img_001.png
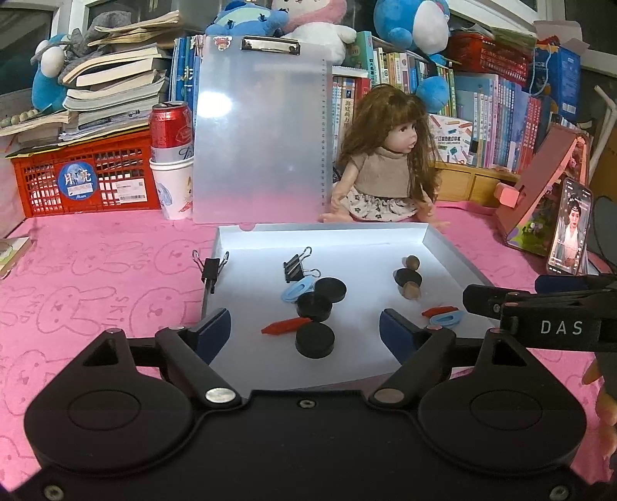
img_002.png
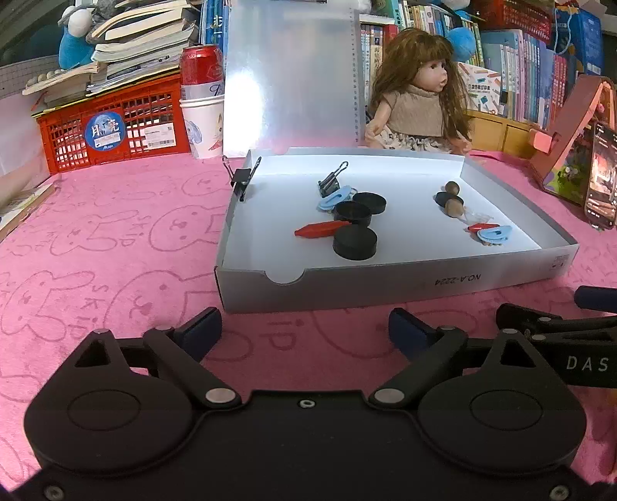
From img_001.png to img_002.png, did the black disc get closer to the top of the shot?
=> yes
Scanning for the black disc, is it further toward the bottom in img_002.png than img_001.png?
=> no
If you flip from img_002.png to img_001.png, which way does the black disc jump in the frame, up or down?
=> down
